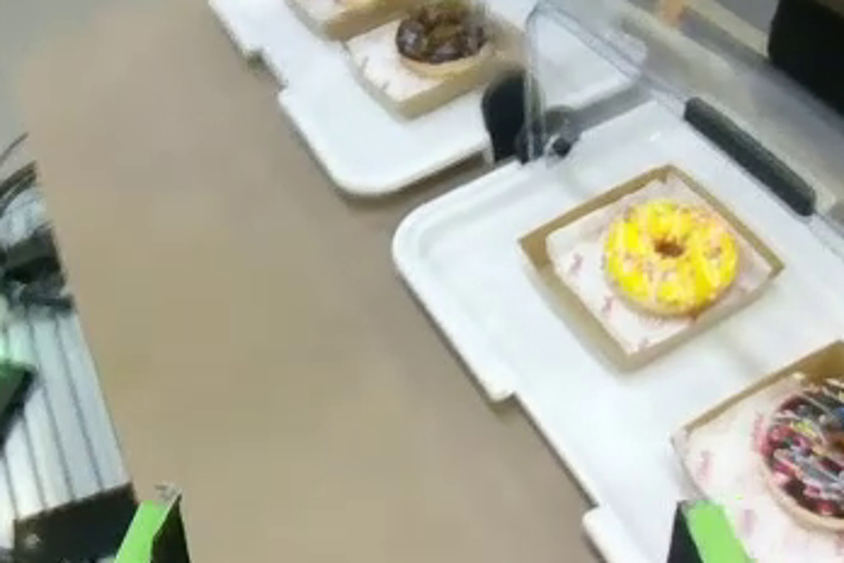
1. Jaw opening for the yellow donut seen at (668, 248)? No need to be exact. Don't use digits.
Nine centimetres.
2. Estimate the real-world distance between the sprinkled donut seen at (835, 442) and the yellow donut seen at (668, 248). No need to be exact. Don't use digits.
Nineteen centimetres.
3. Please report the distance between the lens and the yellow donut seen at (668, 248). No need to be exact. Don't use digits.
Sixty centimetres.
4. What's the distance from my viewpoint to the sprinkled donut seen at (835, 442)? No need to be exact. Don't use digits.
Forty-six centimetres.
